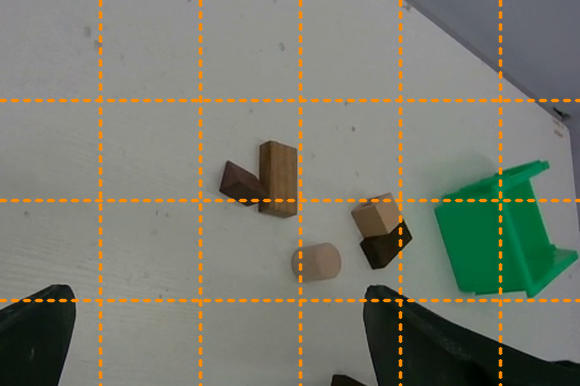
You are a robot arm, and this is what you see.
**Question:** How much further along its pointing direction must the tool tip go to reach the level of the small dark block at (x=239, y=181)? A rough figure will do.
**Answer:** Around 19cm.

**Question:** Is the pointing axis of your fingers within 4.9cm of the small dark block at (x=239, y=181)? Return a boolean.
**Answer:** False

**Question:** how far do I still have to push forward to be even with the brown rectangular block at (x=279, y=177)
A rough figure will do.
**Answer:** Around 22cm.

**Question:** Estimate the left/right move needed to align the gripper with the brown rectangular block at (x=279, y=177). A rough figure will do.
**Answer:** 4cm right.

